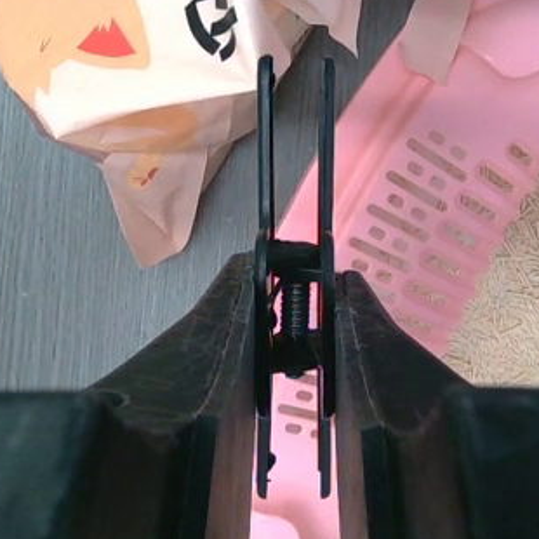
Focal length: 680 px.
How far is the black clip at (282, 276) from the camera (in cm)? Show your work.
True span ≈ 1.6 cm
Endpoints: (254, 277), (334, 276)
Span in pixels = √((334 − 254)² + (277 − 276)²) = 80 px
Distance = focal length × true span / span in pixels = 680 × 1.6 / 80 = 13.6 cm
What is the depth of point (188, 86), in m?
0.178
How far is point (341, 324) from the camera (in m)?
0.109
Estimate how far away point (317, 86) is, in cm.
33.0
